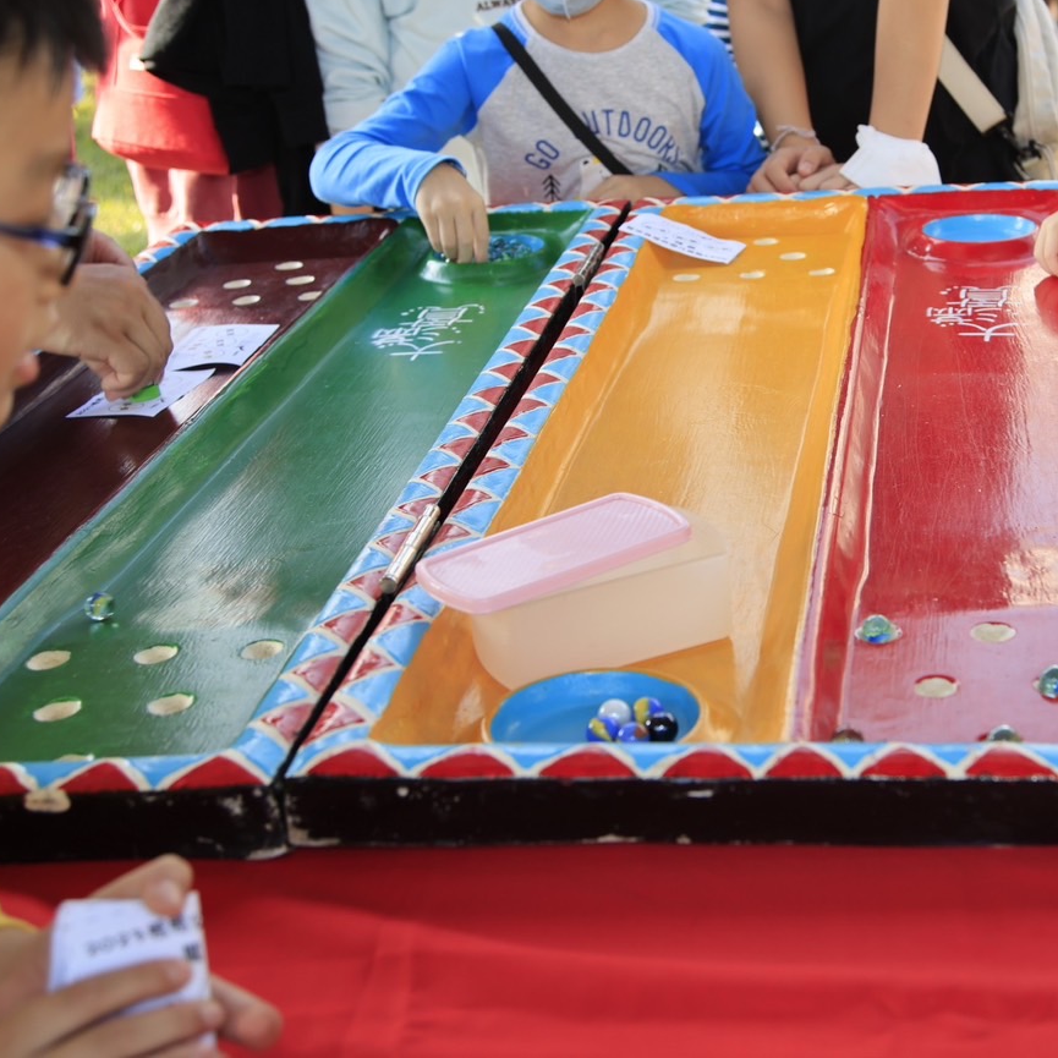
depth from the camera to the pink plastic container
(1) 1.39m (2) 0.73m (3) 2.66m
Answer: (1) 1.39m
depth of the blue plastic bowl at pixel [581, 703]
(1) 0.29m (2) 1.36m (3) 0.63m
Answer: (2) 1.36m
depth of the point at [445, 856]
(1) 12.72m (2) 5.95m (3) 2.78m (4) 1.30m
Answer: (4) 1.30m
